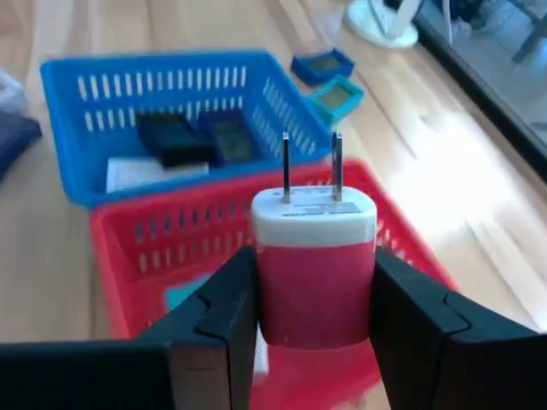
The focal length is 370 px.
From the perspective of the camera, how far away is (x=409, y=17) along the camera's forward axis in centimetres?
46.1

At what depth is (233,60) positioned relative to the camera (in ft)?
0.901

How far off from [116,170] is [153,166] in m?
0.022

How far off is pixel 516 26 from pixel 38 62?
383.8cm

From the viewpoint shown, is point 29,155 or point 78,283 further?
point 29,155

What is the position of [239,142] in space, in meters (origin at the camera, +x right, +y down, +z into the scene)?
(-0.025, -0.046, 0.278)

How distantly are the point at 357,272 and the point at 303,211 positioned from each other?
18 millimetres

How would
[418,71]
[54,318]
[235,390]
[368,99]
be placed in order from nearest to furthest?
[235,390] → [54,318] → [368,99] → [418,71]

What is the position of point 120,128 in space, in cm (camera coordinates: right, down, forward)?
(-11.0, -5.5, 26.8)

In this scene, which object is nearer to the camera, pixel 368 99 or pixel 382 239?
pixel 382 239

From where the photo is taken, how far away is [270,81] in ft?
0.912

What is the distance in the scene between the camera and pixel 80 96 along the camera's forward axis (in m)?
0.242

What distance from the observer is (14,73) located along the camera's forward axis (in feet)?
0.949

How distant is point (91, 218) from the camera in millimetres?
164

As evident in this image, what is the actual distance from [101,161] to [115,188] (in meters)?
0.039

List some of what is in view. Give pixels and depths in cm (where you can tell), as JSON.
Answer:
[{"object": "red charger plug", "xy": [311, 268], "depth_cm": 8.2}, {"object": "prongs", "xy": [337, 167]}]

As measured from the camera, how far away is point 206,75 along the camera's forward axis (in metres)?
0.274

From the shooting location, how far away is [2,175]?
0.743 ft
